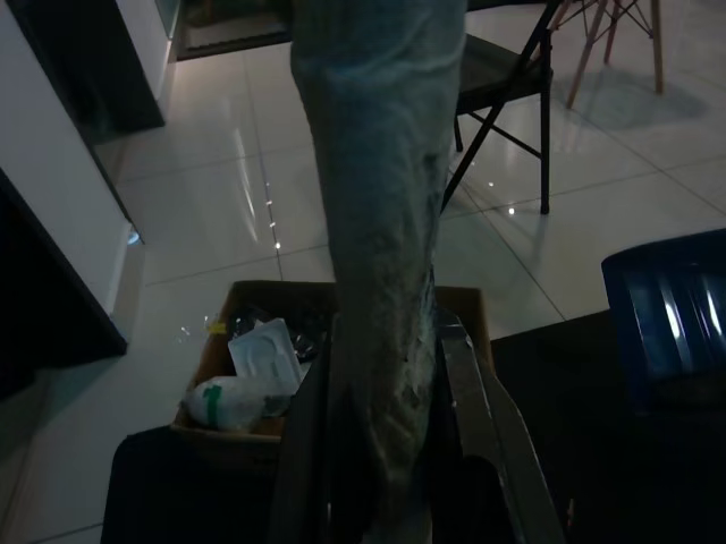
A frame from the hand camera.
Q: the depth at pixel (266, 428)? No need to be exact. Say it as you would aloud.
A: five hundred fifty-four millimetres
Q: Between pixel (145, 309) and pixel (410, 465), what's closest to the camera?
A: pixel (410, 465)
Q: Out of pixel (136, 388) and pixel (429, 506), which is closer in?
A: pixel (429, 506)
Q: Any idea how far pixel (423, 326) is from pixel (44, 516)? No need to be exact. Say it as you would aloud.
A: eight hundred ninety-six millimetres
